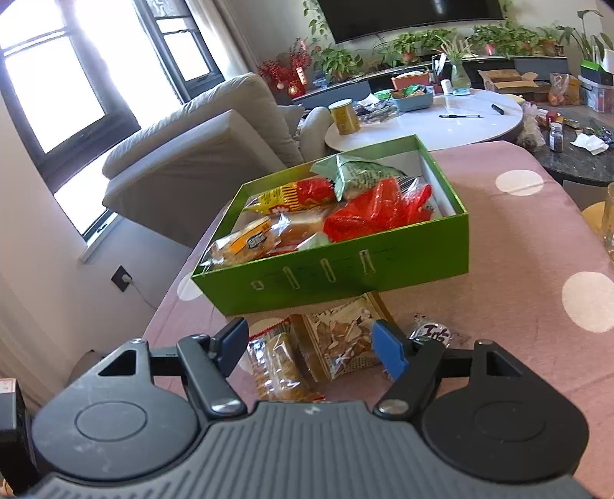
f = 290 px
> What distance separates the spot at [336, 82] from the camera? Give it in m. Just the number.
2.02
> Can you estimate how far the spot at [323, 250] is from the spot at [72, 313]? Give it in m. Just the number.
1.04
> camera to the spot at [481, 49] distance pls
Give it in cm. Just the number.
153
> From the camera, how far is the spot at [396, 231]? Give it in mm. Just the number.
215
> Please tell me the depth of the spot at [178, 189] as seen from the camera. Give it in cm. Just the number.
67
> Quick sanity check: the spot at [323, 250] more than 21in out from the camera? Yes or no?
No
